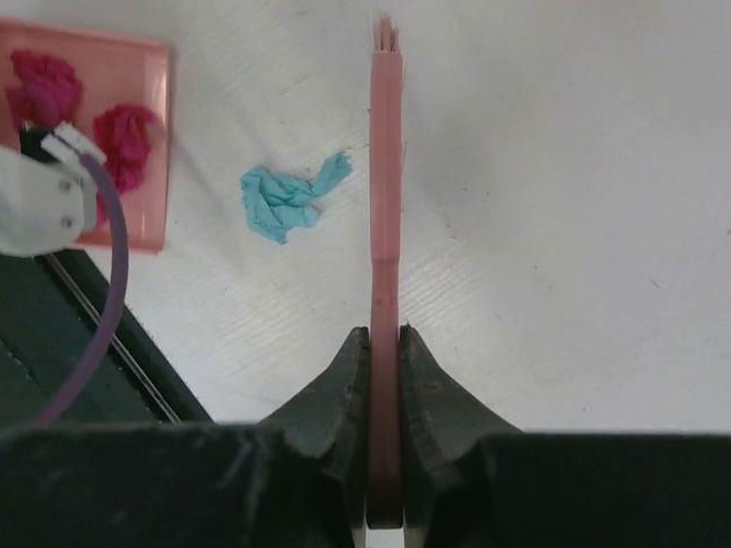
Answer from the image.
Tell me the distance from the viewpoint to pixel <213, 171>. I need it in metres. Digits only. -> 0.356
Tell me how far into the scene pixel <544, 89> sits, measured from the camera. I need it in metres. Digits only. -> 0.332
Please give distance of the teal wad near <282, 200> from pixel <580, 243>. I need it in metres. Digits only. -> 0.217
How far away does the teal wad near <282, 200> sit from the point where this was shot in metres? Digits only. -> 0.355
